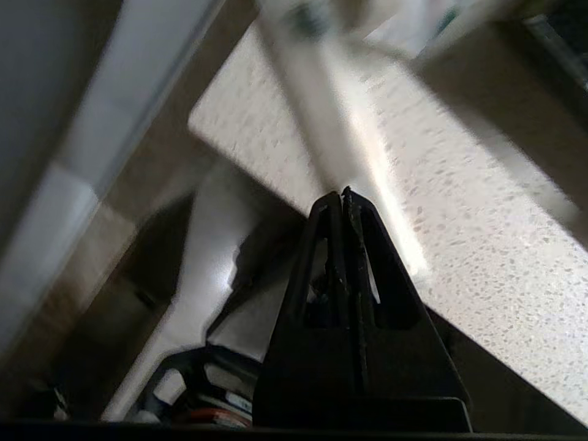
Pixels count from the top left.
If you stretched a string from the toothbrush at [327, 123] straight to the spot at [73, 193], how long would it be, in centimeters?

44.5 cm

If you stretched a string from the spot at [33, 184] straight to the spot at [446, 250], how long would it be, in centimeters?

56.6 cm

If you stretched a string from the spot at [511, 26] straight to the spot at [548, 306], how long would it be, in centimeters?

18.9 cm

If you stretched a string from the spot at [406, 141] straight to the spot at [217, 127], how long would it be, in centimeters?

11.5 cm

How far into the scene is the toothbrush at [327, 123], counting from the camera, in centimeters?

23.3 cm

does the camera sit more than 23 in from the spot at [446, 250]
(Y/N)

N

